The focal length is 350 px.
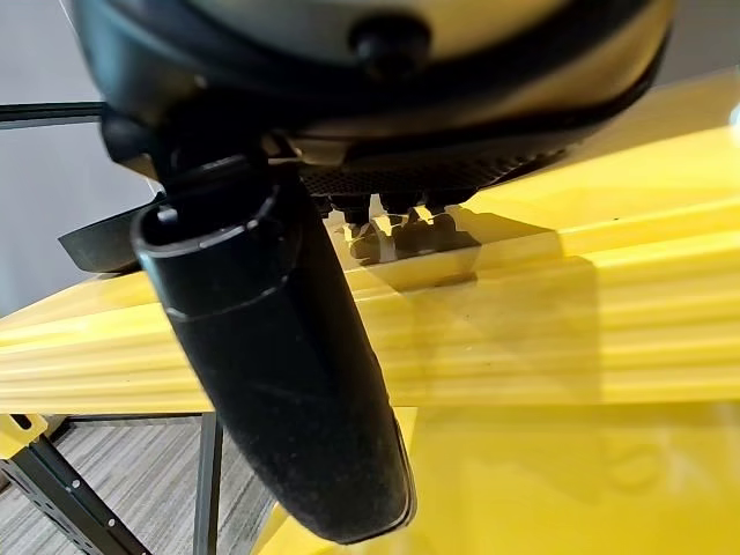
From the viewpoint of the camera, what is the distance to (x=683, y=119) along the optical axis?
168mm

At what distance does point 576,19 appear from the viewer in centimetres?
4.6

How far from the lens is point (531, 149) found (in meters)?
0.064

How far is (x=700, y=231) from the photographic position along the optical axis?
8.5 cm

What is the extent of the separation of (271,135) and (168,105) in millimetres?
16

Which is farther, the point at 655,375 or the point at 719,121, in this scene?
the point at 719,121

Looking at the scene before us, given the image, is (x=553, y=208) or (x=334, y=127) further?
(x=553, y=208)

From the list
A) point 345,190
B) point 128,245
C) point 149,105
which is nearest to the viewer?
point 149,105

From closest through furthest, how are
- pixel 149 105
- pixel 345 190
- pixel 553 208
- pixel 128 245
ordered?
pixel 149 105 < pixel 345 190 < pixel 553 208 < pixel 128 245

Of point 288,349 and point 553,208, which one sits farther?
point 553,208

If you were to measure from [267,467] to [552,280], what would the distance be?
0.083 meters

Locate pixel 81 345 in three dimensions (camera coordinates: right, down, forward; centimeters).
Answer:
(-13.3, 2.7, 15.9)

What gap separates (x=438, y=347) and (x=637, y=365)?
52mm

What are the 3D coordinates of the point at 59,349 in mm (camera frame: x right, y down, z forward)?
(-151, 31, 167)

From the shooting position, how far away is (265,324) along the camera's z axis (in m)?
0.060

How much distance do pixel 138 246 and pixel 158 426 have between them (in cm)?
136.7

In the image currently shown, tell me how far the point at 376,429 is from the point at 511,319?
0.165 ft

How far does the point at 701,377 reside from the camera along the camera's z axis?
90 millimetres

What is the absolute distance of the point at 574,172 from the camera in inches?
5.57

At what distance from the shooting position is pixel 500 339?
0.102m

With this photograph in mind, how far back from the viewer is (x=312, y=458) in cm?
7.3

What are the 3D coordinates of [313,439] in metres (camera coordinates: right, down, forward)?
(-0.012, 0.032, 0.071)

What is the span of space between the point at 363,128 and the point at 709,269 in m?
0.088
